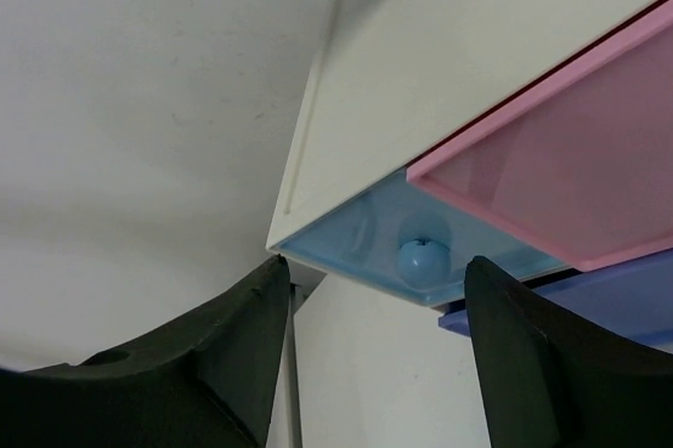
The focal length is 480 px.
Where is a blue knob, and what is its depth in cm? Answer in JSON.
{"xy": [422, 257], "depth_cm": 15.8}
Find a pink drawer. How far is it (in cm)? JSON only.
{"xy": [629, 157], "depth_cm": 10.9}
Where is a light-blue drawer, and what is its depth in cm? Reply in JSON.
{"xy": [357, 242], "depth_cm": 16.1}
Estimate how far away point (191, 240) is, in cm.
53.1
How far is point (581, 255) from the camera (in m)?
0.144
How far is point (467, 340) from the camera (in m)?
0.294
